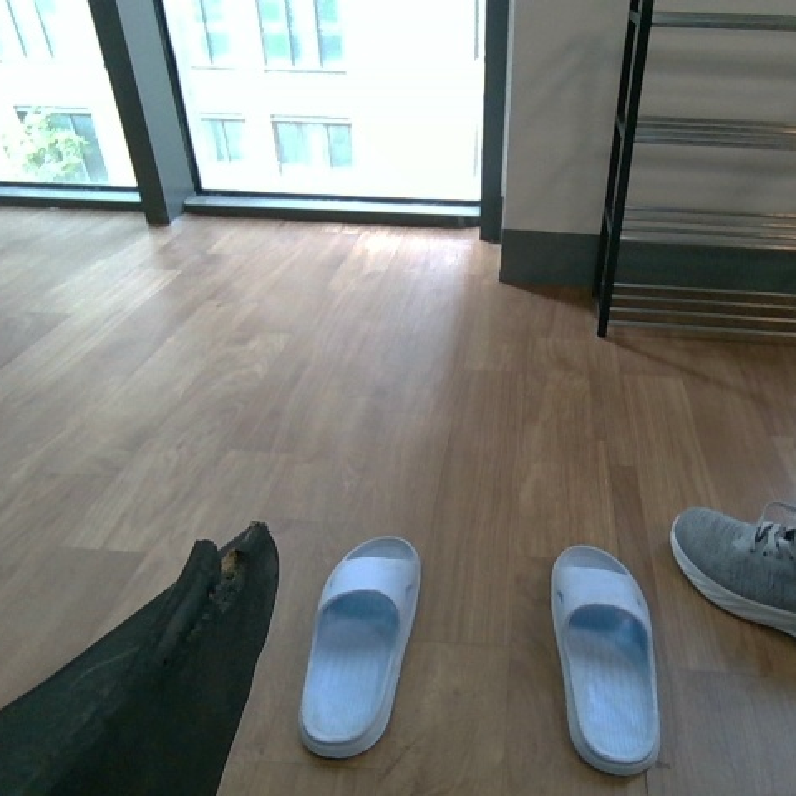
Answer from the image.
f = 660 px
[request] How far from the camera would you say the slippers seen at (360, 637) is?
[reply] 646 millimetres
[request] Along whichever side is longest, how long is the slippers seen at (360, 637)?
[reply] 235 millimetres
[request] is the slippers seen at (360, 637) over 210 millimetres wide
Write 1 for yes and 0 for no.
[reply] 0
